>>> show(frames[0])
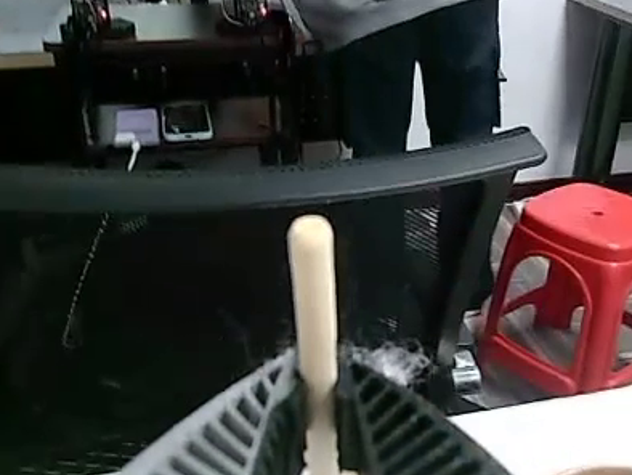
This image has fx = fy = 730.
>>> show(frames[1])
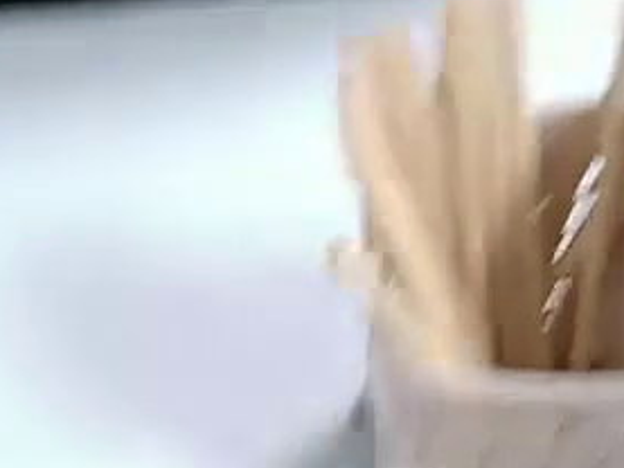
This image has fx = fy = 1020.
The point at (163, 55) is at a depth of 0.4 m.
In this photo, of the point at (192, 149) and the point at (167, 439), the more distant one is the point at (192, 149).
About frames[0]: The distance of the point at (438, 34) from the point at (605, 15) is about 1.1 m.
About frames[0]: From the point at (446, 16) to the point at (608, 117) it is 1.3 m.
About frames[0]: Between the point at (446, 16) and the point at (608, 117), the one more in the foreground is the point at (446, 16).
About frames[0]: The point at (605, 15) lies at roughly 2.1 m from the camera.
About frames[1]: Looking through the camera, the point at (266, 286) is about 0.4 m away.
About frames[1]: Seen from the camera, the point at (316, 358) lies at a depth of 0.3 m.
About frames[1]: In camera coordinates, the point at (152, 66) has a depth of 0.4 m.
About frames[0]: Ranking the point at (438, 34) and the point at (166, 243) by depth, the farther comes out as the point at (438, 34).
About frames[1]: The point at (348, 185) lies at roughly 0.4 m from the camera.
